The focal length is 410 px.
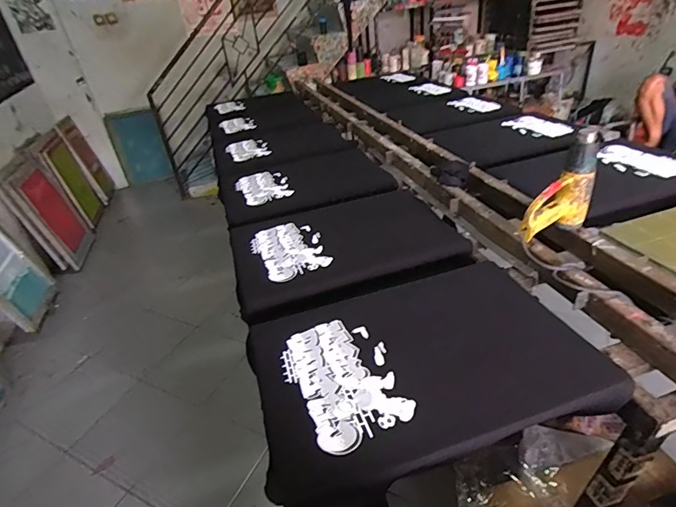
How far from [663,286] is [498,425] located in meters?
0.517

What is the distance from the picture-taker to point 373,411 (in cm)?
70.0

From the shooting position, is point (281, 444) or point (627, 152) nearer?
point (281, 444)

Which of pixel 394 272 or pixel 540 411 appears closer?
pixel 540 411

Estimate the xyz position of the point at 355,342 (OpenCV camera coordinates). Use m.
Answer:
(0.036, 0.187, 0.848)

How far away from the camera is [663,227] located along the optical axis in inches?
43.44

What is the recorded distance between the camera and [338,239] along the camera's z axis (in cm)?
121.4

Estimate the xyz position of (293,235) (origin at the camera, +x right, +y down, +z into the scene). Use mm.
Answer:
(-139, -57, 1275)

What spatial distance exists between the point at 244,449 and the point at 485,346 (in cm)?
134.7

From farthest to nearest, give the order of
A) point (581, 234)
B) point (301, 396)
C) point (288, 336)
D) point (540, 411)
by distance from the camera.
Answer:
point (581, 234), point (288, 336), point (301, 396), point (540, 411)

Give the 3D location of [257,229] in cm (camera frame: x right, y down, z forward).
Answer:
(-26.7, -7.8, 134.3)

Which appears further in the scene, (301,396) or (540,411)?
(301,396)

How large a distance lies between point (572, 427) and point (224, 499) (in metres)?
1.318

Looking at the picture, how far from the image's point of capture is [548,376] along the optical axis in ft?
2.208

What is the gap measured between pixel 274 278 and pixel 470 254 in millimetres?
553

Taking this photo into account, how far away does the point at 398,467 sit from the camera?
2.037 ft

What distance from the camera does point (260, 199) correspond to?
1.575 metres

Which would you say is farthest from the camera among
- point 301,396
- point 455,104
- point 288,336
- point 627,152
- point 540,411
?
point 455,104

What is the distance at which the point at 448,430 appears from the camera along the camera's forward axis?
64.1 centimetres

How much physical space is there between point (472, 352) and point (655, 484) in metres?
0.855

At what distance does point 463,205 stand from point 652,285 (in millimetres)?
536

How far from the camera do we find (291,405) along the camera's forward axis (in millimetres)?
739

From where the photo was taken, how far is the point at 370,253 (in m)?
1.110
